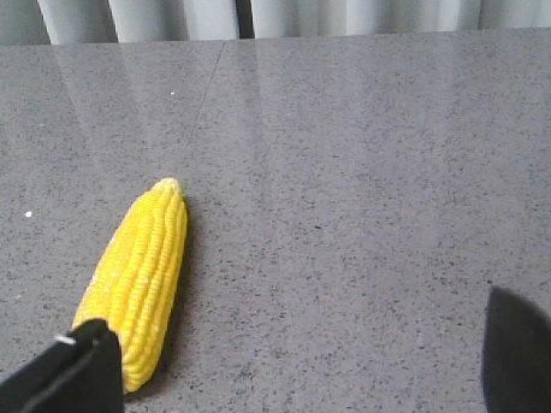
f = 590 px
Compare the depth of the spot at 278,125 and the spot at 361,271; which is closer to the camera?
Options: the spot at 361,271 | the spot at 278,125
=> the spot at 361,271
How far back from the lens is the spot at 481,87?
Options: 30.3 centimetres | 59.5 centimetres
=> 59.5 centimetres
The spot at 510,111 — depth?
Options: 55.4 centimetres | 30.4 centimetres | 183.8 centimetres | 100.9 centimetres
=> 55.4 centimetres
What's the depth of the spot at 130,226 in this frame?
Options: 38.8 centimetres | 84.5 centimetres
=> 38.8 centimetres
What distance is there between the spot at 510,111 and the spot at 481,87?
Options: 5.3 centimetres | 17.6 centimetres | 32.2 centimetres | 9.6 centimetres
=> 5.3 centimetres
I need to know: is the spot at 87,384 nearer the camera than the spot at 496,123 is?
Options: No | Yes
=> Yes
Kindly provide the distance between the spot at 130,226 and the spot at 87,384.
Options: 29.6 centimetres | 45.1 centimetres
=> 29.6 centimetres
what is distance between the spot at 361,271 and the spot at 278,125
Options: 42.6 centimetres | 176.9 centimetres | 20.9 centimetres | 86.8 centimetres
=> 20.9 centimetres
